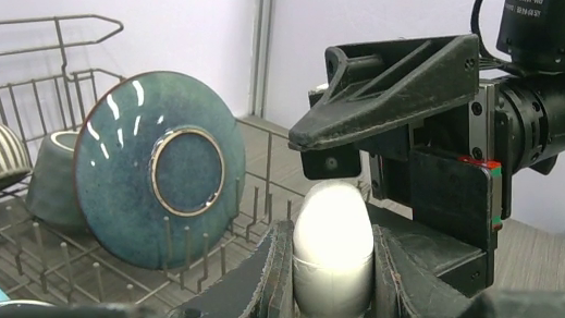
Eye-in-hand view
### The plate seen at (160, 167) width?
7.4 inches

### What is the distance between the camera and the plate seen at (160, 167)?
16.4 inches

